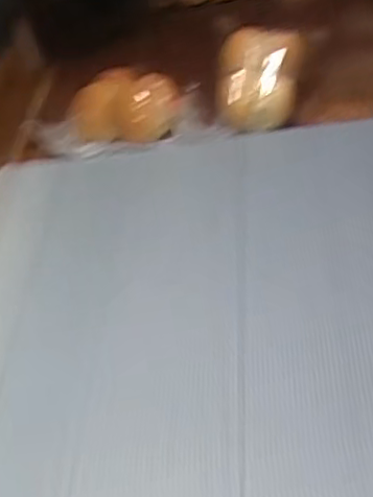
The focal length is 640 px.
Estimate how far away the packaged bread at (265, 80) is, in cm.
87.7
